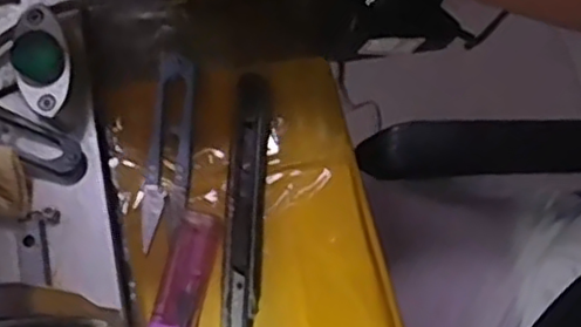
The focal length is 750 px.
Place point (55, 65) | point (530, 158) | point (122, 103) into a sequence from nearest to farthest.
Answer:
point (55, 65)
point (122, 103)
point (530, 158)

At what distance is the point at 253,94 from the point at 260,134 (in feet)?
0.072

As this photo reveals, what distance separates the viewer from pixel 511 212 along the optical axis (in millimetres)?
576

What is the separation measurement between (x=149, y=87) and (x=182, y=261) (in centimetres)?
9.8

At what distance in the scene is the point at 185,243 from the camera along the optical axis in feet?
1.246

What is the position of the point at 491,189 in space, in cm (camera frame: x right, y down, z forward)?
(16.1, 2.1, 59.3)

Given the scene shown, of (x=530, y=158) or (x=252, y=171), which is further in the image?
(x=530, y=158)

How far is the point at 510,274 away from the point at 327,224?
19.5 cm

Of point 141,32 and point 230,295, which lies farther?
point 141,32

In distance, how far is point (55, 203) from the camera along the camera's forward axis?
15.07 inches

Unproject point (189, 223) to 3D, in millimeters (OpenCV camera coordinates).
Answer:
(-51, 30, 382)

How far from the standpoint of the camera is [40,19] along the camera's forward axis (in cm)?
37.7

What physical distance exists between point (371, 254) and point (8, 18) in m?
0.228

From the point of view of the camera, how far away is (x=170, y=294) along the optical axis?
0.373 m

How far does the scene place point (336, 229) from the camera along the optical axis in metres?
0.387

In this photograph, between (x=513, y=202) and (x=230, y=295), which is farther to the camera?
(x=513, y=202)

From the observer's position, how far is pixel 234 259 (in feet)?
1.236

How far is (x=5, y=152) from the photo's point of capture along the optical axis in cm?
37.2

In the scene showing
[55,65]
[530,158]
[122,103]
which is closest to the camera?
[55,65]

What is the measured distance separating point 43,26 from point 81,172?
0.241ft

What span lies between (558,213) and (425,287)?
0.133 meters

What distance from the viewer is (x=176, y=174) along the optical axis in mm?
398

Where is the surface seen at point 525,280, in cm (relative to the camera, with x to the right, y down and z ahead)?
(16.3, 8.1, 51.2)
